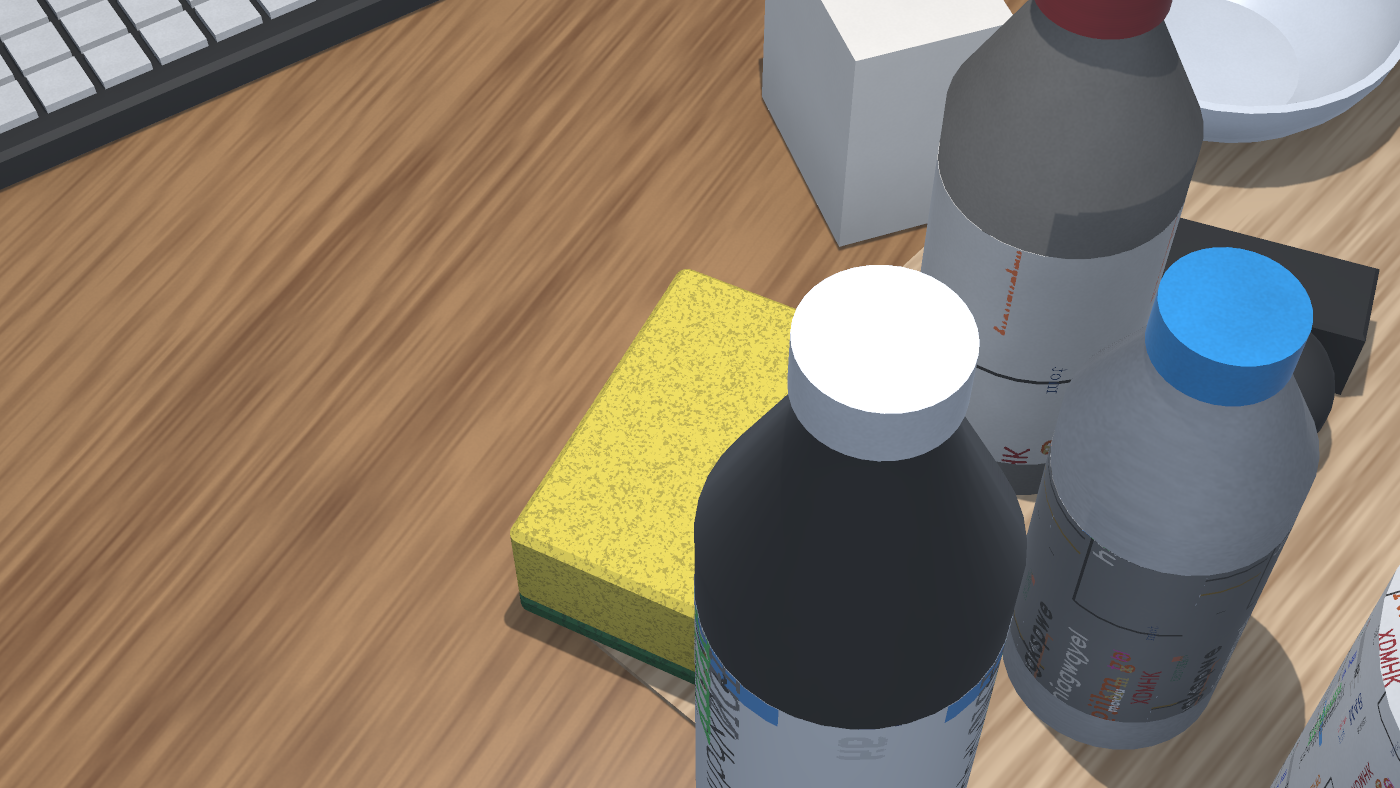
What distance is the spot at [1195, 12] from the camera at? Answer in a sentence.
Looking through the camera, the spot at [1195, 12] is about 613 mm away.
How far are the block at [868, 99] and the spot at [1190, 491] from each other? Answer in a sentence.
In the real scene, the block at [868, 99] and the spot at [1190, 491] are separated by 175 mm, point to point.
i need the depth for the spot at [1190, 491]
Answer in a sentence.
From where the picture was taken, the spot at [1190, 491] is about 378 mm away.
